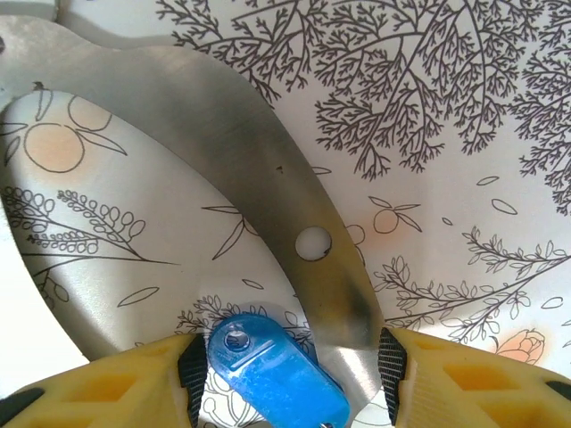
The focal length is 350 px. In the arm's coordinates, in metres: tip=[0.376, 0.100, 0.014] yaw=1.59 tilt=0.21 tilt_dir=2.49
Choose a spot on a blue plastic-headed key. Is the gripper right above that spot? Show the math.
Blue plastic-headed key: pixel (252, 352)
Spot straight below the gripper: (292, 346)
Offset right in the picture: about -0.011 m
Offset up in the picture: about -0.001 m
Picture right, in the arm's axes = (cos(yaw), sin(yaw)) = (cos(1.59), sin(1.59)) = (-0.019, 1.000)
Picture up, in the arm's axes = (-sin(yaw), cos(yaw)) = (-1.000, -0.019)
Move = offset right * picture right + offset up * picture up = -0.011 * (-0.019, 1.000) + (-0.001) * (-1.000, -0.019) = (0.001, -0.011) m
Target = tip + move = (0.376, 0.100) + (0.001, -0.011) = (0.377, 0.089) m
Distance to move = sqrt(0.001^2 + (-0.011)^2) = 0.011 m
Lined up (within 0.02 m)? 0.011 < 0.02, so yes
